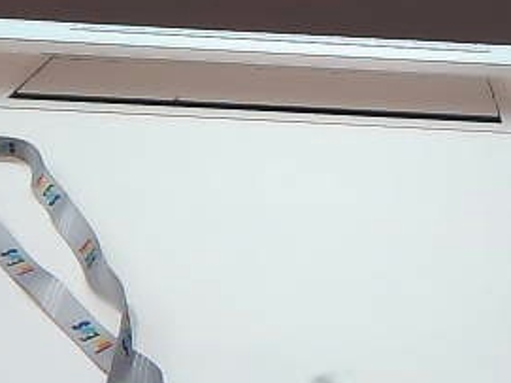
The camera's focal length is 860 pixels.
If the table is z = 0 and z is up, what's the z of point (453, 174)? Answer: 0 centimeters.
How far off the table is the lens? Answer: 26 centimeters.
